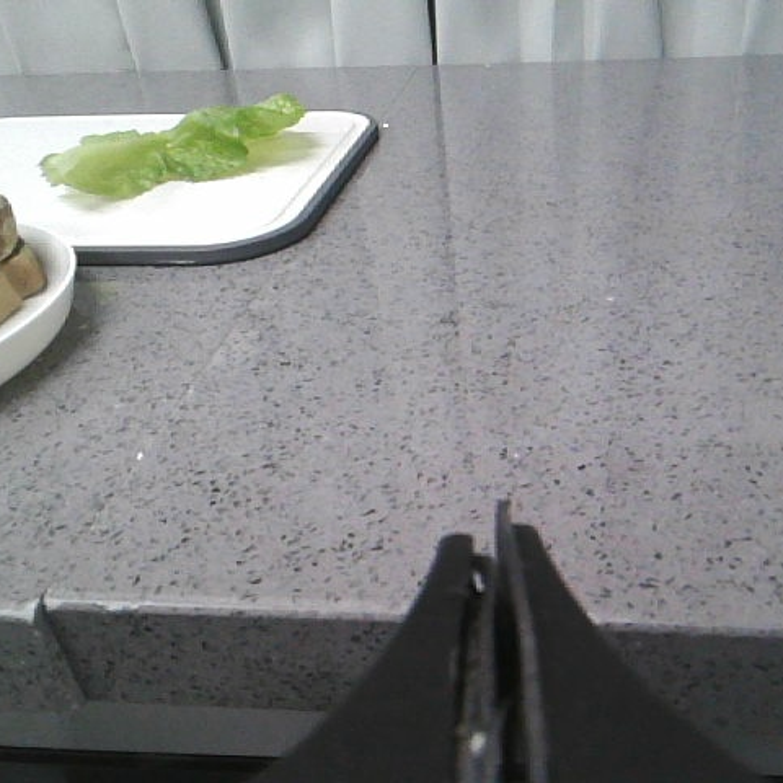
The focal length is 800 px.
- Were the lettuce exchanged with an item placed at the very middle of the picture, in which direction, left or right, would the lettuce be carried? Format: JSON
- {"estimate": "right"}
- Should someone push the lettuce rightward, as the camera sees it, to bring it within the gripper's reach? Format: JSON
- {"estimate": "yes"}
